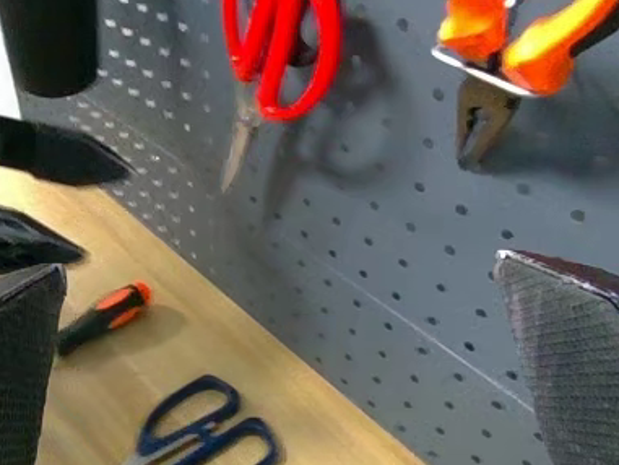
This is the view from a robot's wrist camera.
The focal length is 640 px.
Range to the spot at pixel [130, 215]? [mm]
It's roughly 588 mm from the lens.
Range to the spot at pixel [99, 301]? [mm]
It's roughly 478 mm from the lens.
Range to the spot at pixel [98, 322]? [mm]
It's roughly 467 mm from the lens.
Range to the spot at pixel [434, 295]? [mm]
It's roughly 345 mm from the lens.
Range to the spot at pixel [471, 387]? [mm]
It's roughly 353 mm from the lens.
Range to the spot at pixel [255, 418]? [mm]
It's roughly 418 mm from the lens.
